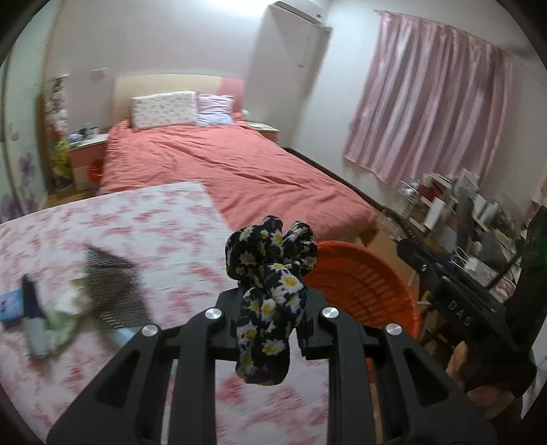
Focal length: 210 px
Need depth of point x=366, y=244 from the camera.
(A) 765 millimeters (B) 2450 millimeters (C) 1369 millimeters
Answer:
C
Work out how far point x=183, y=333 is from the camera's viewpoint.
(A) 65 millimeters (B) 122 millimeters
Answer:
A
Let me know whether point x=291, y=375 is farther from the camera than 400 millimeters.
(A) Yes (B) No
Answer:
B
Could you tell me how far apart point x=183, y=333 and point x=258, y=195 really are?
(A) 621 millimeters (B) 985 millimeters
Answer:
B
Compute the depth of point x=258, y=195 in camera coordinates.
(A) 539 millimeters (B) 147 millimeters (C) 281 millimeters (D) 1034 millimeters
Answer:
D
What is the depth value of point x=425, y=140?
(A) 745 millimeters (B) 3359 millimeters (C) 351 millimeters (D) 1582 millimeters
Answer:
D
